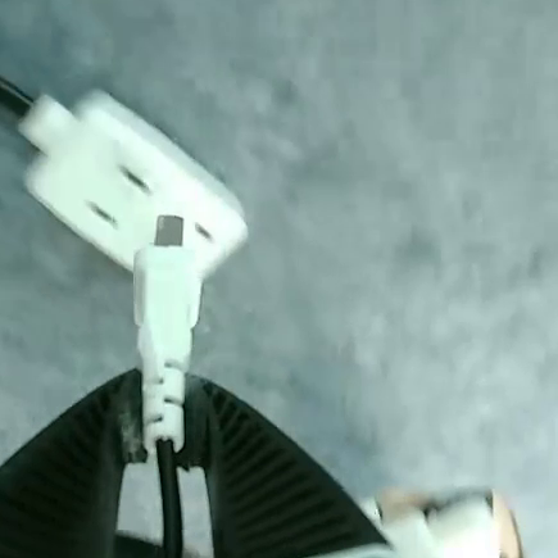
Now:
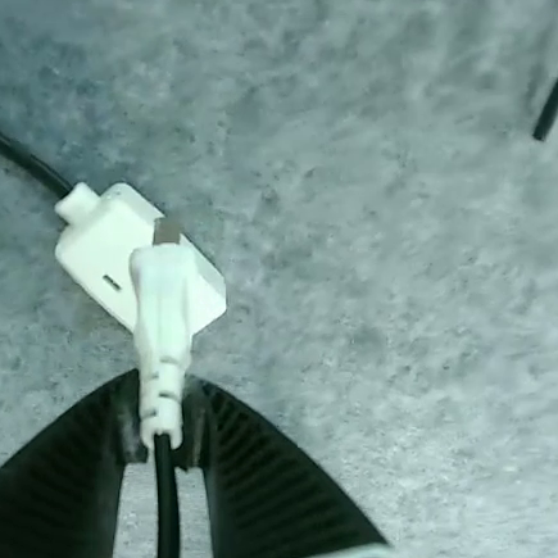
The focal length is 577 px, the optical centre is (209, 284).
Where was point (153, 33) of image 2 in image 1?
out of view
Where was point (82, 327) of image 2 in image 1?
[79, 279]
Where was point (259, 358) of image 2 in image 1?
[290, 286]
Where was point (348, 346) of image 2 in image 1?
[396, 259]
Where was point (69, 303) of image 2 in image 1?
[60, 253]
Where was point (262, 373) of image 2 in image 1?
[294, 305]
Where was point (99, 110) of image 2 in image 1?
out of view
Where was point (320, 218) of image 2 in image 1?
[344, 98]
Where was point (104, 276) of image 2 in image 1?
[93, 208]
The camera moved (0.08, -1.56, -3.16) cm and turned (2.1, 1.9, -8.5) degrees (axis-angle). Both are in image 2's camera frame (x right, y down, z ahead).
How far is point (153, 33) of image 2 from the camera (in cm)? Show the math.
Match in image 1: out of view, so can't triangulate
Depth by eye ≈ 15.2 cm
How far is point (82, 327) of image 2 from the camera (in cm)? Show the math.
Match in image 1: (79, 279)
Lens distortion: small
Without the rotation = (79, 279) rotated by (-2.1, -1.9, 8.5) degrees = (59, 279)
Parallax in y = 279 − 327 = -48 px
Pixels from centre = 279 − 284 = -5 px
Depth = (focal length × move down − pixels from centre × move ahead) / parallax = (577 × (-1.56) − (-5) × (-3.16)) / (-48) = (-900.12 − 15.8) / (-48) = -915.92 / (-48) = 19.1 cm
